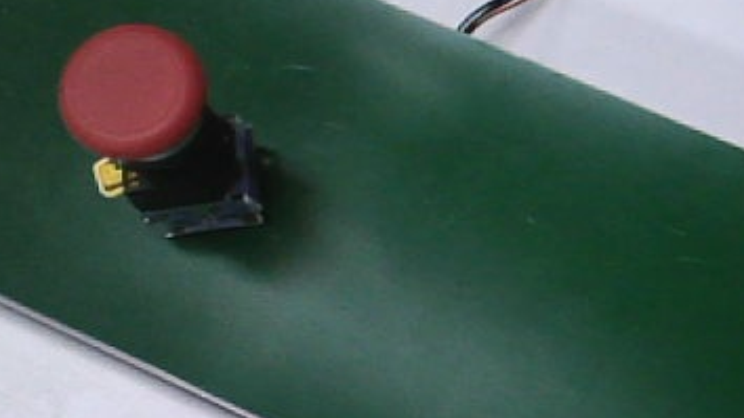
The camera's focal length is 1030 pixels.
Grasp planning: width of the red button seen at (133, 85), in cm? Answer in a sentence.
The true width of the red button seen at (133, 85) is 3.8 cm.
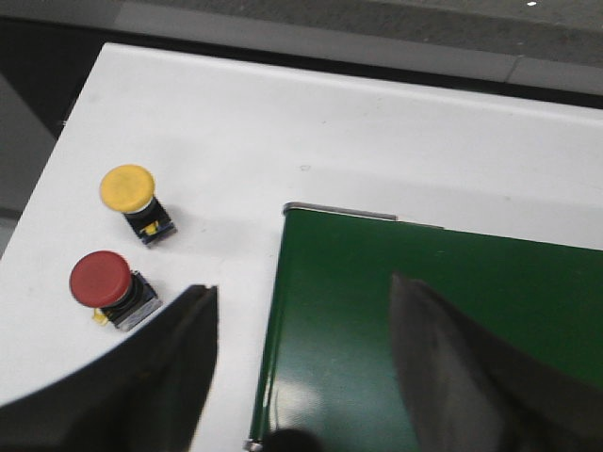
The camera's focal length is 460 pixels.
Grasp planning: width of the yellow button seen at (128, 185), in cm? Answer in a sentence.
The true width of the yellow button seen at (128, 185) is 3.6 cm.
